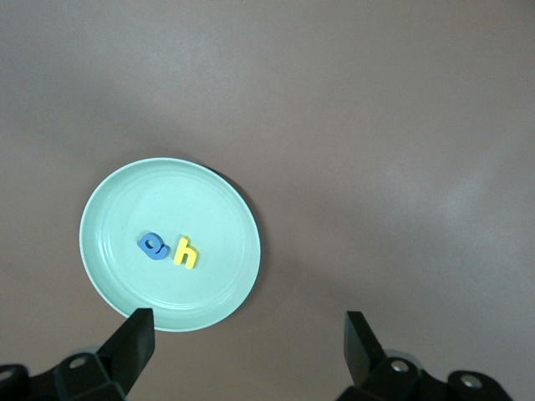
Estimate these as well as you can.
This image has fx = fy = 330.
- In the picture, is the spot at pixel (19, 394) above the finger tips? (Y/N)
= N.
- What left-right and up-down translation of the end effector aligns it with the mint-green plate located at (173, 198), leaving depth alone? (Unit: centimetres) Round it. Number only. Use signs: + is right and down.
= -10, -5
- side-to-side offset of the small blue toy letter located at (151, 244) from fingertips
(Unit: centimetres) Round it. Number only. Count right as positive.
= -13
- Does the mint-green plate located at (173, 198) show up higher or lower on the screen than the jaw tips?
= Higher.
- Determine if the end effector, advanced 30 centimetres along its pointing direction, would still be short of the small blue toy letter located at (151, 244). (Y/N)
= N.
